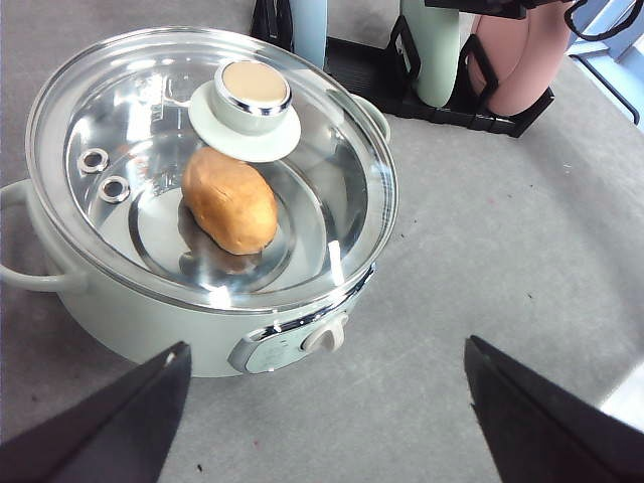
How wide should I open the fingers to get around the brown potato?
8.5 cm.
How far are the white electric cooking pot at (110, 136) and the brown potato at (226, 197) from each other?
9.8 cm.
